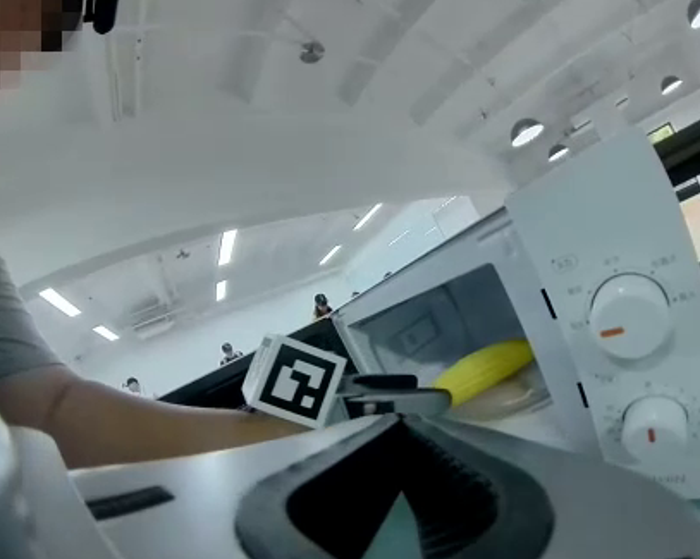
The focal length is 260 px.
farthest of the corn seen at (x=484, y=370) and the point at (x=384, y=117) - The point at (x=384, y=117).
est. distance the point at (x=611, y=386) to the corn seen at (x=484, y=370) - 0.22m.
front-most of the point at (x=611, y=386), the point at (x=219, y=97) - The point at (x=611, y=386).
the point at (x=478, y=190) observed depth - 4.65m.
the point at (x=554, y=437) depth estimate - 0.17m.
the point at (x=384, y=117) to the point at (x=537, y=355) dist - 4.29m.
the point at (x=478, y=190) to the point at (x=219, y=97) dist - 4.59m.
estimated 3D distance, the point at (x=322, y=128) to the point at (x=554, y=437) - 3.44m.
